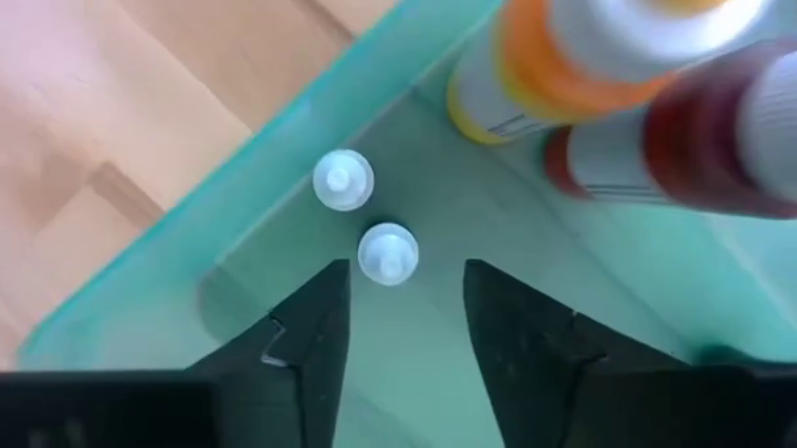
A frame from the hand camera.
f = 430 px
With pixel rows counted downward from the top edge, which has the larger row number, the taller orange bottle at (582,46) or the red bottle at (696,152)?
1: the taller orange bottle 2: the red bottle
2
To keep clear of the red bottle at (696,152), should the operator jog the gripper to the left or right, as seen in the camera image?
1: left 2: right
1
